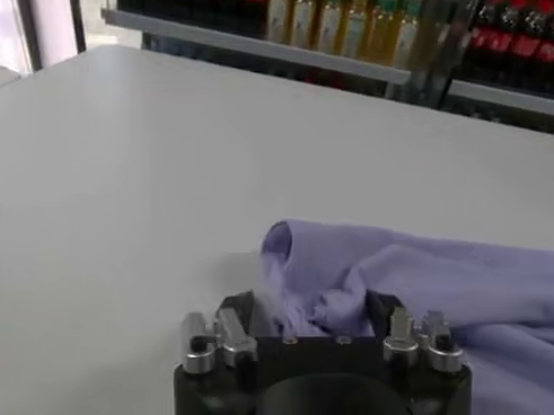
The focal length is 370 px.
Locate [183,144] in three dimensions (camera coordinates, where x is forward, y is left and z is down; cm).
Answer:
(38.7, 9.6, -6.4)

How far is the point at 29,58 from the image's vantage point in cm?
177.3

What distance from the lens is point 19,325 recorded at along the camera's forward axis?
206mm

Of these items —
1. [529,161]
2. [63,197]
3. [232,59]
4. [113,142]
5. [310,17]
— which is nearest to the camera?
[63,197]

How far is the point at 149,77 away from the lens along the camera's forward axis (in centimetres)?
51.7

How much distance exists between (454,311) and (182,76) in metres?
0.466

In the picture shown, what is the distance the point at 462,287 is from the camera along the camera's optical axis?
0.264 metres

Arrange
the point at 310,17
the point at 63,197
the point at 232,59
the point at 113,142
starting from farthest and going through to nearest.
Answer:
the point at 232,59, the point at 310,17, the point at 113,142, the point at 63,197

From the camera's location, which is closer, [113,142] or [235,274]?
[235,274]

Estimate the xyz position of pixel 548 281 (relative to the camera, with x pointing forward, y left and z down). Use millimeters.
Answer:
(283, -213, 58)

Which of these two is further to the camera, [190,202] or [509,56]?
[509,56]

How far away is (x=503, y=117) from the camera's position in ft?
4.198

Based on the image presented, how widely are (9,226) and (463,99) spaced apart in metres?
1.355

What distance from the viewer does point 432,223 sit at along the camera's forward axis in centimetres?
34.4

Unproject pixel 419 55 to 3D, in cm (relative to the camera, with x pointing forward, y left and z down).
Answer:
(101.2, -39.0, -41.6)

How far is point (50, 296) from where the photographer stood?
8.79 inches

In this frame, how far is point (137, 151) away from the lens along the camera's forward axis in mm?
363

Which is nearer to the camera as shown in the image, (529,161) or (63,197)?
(63,197)

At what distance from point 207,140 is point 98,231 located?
0.554 ft

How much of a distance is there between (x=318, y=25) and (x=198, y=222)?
0.918 m

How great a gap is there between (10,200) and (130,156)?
105mm

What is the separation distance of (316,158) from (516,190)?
241mm

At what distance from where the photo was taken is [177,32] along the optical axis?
1.053m
